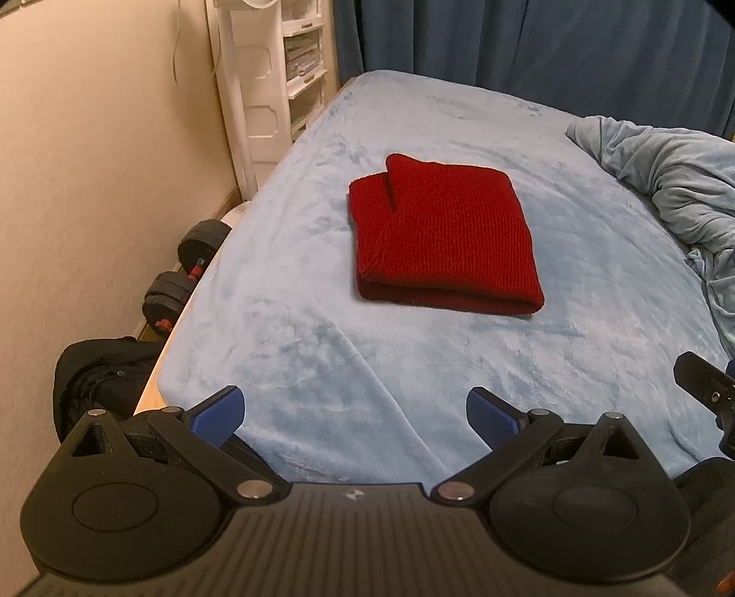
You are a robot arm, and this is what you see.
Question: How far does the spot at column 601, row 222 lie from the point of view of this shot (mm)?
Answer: 588 mm

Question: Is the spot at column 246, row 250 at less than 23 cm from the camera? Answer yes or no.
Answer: No

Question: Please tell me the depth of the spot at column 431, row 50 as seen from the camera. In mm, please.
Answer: 1096 mm

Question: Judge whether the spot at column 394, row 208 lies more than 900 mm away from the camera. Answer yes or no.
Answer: No

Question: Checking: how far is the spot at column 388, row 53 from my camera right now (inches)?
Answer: 45.4 in

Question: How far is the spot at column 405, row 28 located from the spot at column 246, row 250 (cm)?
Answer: 123.0 cm

